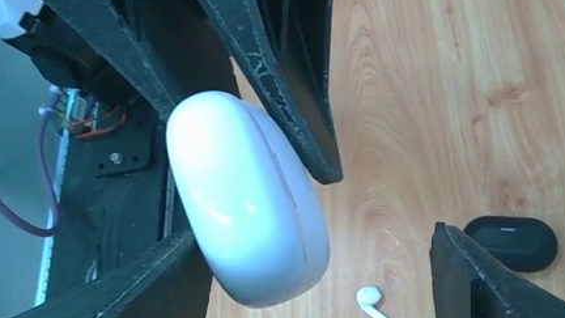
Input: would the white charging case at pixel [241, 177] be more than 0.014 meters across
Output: yes
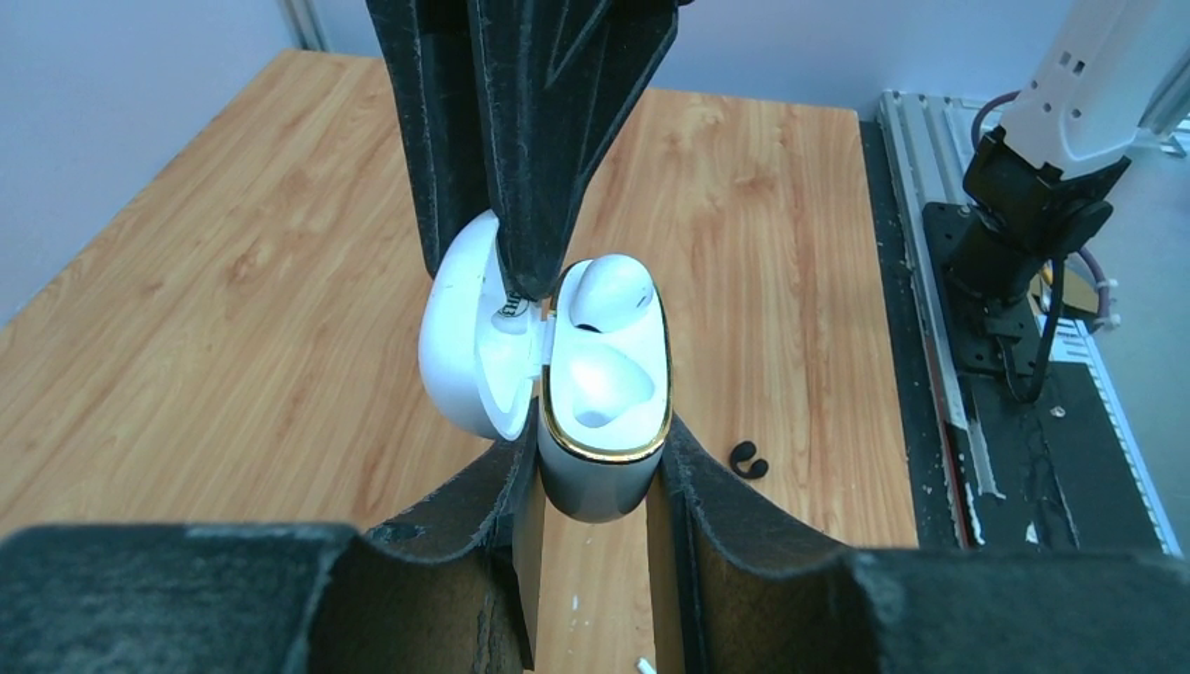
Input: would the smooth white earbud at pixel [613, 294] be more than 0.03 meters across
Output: no
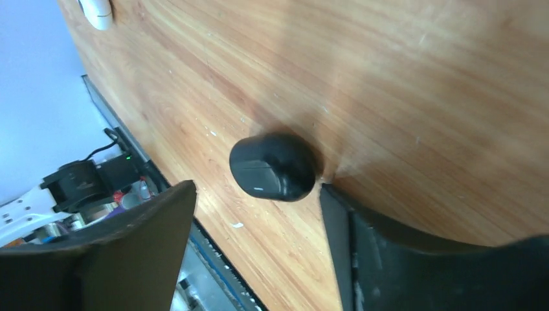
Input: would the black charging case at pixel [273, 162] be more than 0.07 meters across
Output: no
